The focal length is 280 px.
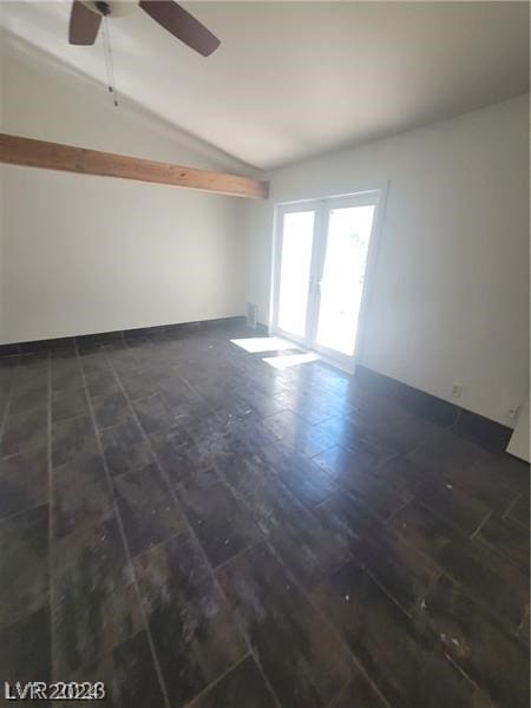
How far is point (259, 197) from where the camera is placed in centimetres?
401

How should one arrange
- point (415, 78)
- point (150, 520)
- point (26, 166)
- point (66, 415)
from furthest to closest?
point (26, 166) > point (66, 415) > point (415, 78) > point (150, 520)

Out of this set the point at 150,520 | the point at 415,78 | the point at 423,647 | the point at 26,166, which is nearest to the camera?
the point at 423,647

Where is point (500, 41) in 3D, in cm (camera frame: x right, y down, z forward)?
(131, -174, 155)

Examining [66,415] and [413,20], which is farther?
[66,415]

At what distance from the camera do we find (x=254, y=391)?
2832 mm

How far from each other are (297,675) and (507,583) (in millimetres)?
1068

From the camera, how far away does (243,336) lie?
448 cm

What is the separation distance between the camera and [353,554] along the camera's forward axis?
1366mm

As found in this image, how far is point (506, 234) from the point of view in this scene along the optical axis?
6.63 feet

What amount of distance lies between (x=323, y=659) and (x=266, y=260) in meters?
4.27

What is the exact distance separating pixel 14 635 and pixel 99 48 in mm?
4055

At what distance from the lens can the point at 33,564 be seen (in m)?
1.25

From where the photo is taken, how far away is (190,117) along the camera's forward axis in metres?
3.16

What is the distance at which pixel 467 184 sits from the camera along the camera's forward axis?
2.15 m

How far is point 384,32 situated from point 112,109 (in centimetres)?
318

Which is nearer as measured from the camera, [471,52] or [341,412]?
[471,52]

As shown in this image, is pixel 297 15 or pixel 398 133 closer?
pixel 297 15

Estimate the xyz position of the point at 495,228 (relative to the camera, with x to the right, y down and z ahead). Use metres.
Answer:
(1.70, -0.93, 2.06)

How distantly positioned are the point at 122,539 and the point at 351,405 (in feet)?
6.79

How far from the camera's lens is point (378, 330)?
2.98 meters

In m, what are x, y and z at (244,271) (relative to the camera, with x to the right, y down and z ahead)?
(-0.36, -1.44, 4.89)

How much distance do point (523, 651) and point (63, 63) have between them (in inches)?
217
